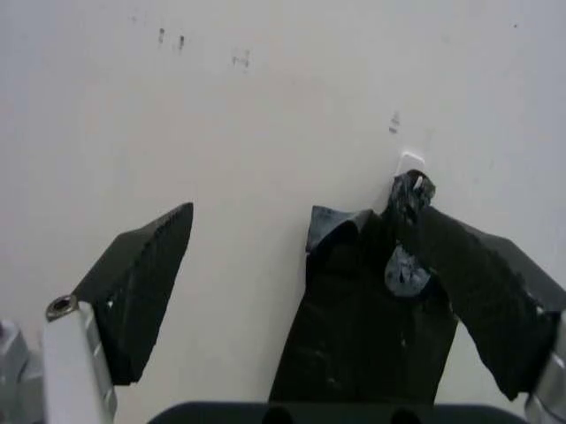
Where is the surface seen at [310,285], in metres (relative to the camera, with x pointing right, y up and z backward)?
(0.050, -0.092, -0.486)

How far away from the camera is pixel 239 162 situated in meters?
0.483

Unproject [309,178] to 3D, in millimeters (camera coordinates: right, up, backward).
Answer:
(50, 45, -505)

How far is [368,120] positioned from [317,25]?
0.147 meters

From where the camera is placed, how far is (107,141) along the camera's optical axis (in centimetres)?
44.8

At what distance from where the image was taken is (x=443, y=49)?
1.636 ft

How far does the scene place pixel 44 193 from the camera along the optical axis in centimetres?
44.7

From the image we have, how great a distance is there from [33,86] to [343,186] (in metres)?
0.500

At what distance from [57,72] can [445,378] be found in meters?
0.832

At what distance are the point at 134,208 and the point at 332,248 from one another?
0.326 meters

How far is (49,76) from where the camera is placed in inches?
16.57

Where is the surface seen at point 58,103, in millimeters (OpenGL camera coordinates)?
(-337, 124, -429)

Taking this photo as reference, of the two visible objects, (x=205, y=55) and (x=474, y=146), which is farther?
(x=474, y=146)

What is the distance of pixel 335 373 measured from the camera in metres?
0.520

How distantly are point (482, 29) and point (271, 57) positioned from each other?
1.233 ft

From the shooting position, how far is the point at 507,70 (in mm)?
521

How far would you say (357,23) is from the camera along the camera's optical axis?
472 millimetres

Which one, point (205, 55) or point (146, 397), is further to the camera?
point (146, 397)

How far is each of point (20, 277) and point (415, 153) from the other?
2.272ft

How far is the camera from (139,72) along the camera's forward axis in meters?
0.438
